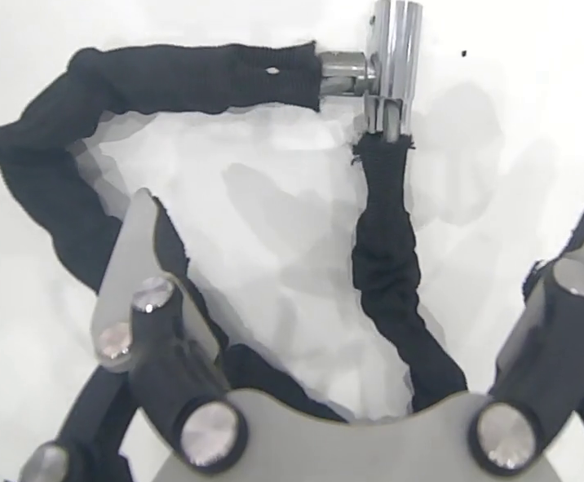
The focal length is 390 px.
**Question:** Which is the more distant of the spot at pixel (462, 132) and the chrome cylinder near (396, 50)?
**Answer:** spot at pixel (462, 132)

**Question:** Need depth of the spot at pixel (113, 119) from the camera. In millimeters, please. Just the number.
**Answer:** 159

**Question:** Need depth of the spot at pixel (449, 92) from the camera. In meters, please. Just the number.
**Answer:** 0.145

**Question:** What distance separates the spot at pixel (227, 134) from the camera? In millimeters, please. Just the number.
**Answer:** 158

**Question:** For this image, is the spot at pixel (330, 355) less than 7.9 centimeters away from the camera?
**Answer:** no

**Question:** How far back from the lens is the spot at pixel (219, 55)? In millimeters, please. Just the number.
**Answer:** 130

